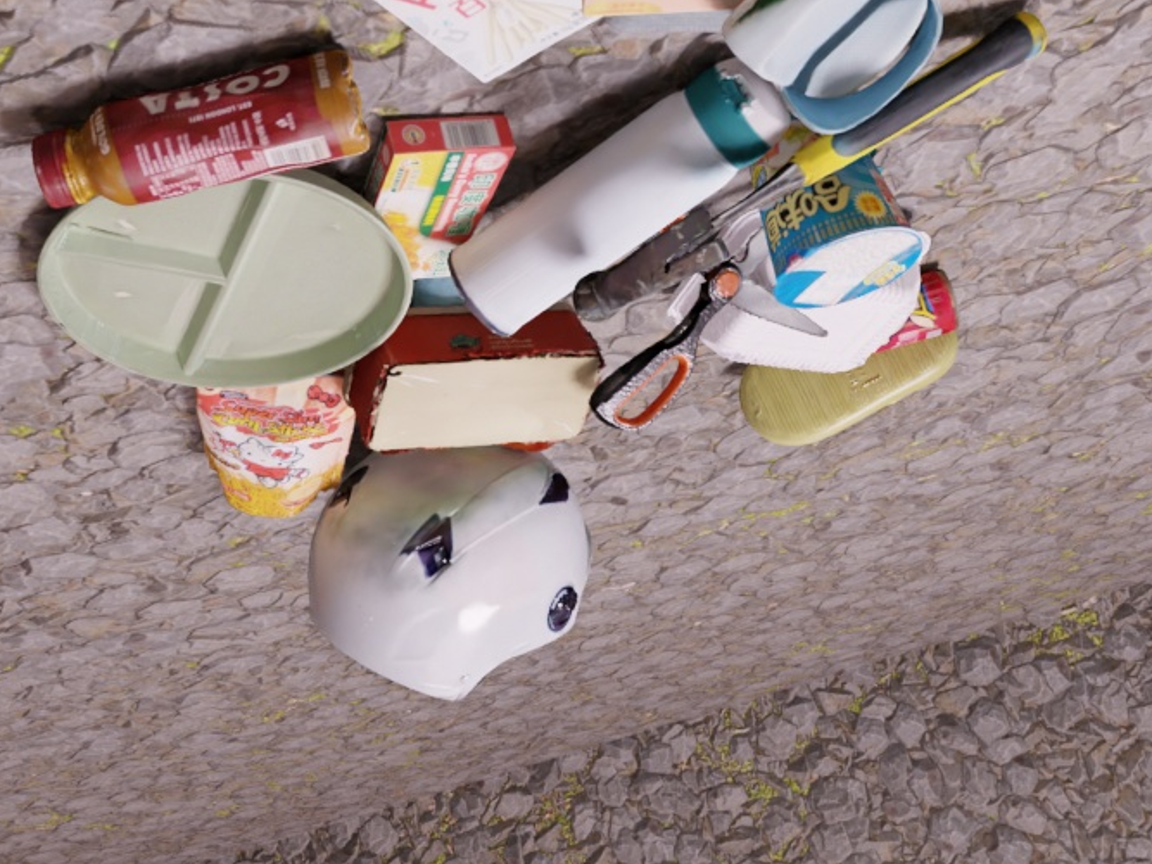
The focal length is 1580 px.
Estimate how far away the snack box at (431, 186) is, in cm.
99.4
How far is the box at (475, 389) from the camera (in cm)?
110.3
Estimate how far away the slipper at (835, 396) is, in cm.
136.7
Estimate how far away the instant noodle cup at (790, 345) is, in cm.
118.1
